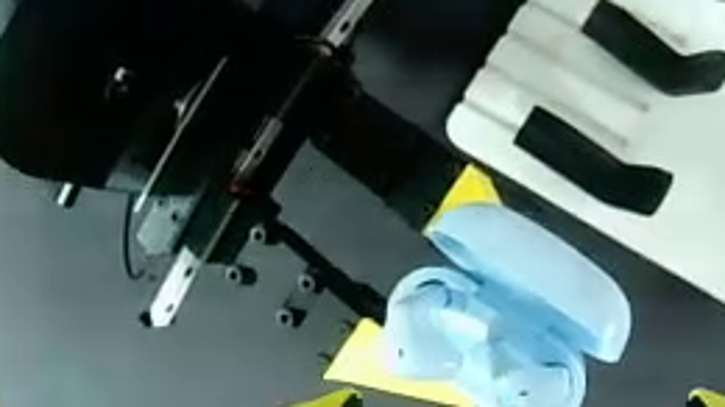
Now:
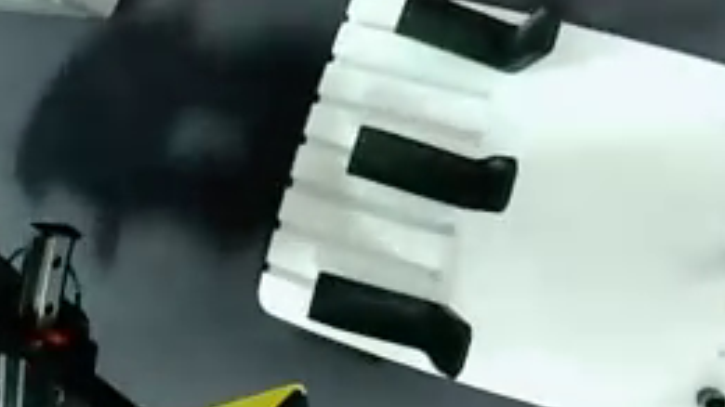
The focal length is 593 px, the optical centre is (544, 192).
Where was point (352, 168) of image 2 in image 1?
[586, 30]
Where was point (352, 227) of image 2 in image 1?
[557, 83]
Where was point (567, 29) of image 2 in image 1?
out of view
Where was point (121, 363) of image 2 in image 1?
hidden
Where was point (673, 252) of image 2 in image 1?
out of view
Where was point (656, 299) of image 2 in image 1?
out of view
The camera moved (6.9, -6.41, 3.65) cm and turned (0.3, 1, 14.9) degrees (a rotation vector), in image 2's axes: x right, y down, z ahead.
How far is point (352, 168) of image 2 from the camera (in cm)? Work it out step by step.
In image 1: (586, 30)
Lens distortion: too large to triangulate
Depth by eye ≈ 22.2 cm
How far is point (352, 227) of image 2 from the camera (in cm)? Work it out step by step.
In image 1: (557, 83)
Lens distortion: too large to triangulate
Depth by eye ≈ 24.2 cm
